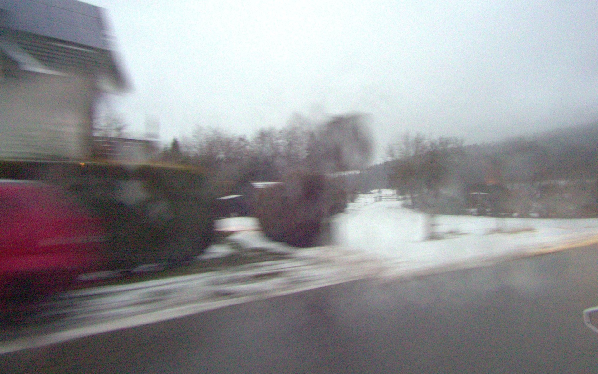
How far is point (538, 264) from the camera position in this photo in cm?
622

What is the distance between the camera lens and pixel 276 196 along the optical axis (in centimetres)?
1117

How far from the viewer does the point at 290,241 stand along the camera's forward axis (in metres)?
10.6

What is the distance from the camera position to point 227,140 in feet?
98.6

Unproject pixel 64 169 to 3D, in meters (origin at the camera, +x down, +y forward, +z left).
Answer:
(-0.29, 4.77, 3.68)

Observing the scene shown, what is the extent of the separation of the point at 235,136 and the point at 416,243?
23816 mm

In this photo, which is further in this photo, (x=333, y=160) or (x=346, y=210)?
(x=346, y=210)

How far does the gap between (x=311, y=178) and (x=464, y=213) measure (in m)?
31.7

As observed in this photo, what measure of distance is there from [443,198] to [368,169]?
110ft

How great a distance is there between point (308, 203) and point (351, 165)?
1.58 metres

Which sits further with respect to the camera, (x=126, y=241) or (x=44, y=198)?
(x=126, y=241)

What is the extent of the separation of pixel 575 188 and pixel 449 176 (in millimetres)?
11330

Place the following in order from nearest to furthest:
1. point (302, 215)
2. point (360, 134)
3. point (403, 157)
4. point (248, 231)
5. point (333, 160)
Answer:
point (360, 134), point (333, 160), point (302, 215), point (248, 231), point (403, 157)

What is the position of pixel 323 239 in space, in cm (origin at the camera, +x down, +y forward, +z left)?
(128, 812, -59)

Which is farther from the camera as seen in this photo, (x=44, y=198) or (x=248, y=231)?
(x=248, y=231)

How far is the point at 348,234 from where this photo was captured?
1379 cm

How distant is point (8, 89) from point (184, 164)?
9.26m

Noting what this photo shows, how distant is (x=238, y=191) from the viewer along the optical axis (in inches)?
1266

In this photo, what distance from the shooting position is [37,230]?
10.8 ft

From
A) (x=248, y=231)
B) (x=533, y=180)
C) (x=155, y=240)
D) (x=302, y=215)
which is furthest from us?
(x=533, y=180)

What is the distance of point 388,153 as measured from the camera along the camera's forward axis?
3983 centimetres

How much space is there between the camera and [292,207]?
842cm

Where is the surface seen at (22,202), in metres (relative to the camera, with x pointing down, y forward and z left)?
(0.13, 3.27, 2.97)
